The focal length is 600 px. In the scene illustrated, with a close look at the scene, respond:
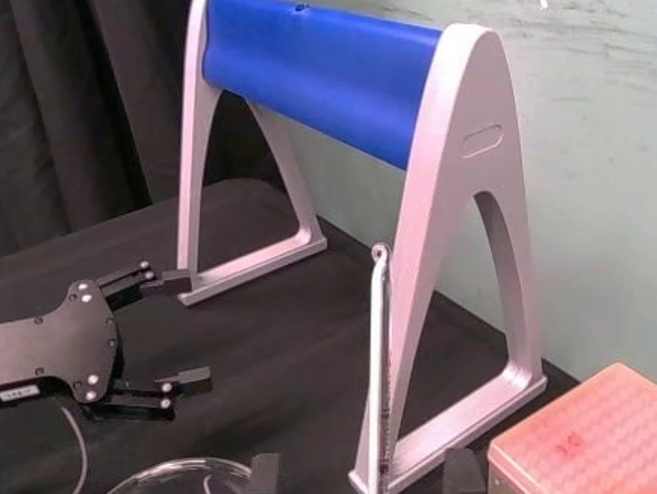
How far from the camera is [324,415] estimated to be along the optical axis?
0.441m

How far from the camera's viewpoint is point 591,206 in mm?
699

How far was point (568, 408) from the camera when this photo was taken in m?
0.356

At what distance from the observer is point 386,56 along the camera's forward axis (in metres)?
0.308

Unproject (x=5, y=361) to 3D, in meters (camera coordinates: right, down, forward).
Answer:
(-0.187, 0.066, 0.340)

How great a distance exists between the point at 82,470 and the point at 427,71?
1.153 ft

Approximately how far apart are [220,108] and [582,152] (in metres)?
0.643

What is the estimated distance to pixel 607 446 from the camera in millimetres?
332

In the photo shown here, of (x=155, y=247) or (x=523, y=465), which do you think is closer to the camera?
(x=523, y=465)

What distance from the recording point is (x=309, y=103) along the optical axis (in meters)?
0.373

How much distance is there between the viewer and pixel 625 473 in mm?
316

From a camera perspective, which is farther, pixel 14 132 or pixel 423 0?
pixel 14 132

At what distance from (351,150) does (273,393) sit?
740 mm

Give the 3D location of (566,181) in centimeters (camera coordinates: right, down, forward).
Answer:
(28.6, -7.9, 71.6)

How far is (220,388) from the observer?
0.477m

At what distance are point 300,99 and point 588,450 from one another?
0.884 feet

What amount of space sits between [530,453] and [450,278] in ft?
2.221

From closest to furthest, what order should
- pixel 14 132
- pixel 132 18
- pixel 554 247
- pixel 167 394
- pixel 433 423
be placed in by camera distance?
1. pixel 167 394
2. pixel 433 423
3. pixel 554 247
4. pixel 132 18
5. pixel 14 132

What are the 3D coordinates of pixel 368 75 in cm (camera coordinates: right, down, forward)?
(2.2, -9.2, 32.3)

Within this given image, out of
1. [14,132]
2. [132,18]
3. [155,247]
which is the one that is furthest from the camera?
[14,132]

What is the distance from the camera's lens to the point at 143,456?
424 mm

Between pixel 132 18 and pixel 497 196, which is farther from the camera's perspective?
pixel 132 18

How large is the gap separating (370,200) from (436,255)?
0.853m
